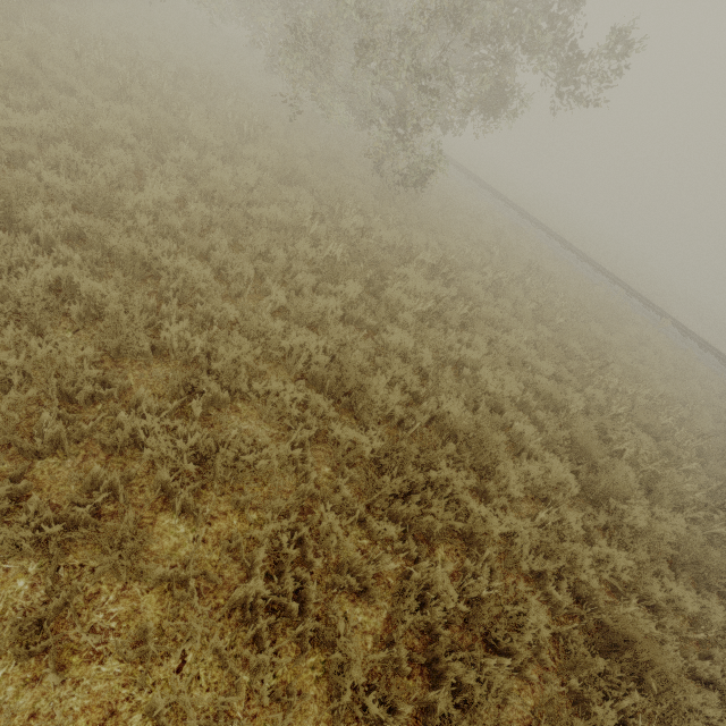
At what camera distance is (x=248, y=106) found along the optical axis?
460 inches

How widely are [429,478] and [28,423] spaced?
14.1 ft

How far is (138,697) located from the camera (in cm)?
247

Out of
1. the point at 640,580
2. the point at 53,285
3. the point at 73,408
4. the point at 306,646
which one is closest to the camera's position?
the point at 306,646

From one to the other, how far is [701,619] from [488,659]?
14.2ft

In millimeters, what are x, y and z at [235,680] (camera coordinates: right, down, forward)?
(-967, 2402, 2750)

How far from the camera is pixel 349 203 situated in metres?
9.91

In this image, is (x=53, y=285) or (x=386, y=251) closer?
(x=53, y=285)

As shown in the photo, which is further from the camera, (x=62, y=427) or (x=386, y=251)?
(x=386, y=251)

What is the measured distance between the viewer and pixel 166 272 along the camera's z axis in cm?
495

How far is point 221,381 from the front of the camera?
426cm

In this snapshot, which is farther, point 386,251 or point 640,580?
point 386,251

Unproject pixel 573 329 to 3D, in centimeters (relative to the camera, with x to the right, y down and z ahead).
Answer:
(684, -109, 1180)

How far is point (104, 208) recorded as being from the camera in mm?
5594

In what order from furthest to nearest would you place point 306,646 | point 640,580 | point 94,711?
1. point 640,580
2. point 306,646
3. point 94,711

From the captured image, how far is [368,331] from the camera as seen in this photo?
6.92m

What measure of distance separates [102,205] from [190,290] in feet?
6.31

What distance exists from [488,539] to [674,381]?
41.3 feet

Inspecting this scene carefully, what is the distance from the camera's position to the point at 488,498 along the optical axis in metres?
5.09

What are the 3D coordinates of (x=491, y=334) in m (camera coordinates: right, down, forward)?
(3.06, -0.69, 8.64)

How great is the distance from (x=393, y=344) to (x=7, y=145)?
6.49 metres
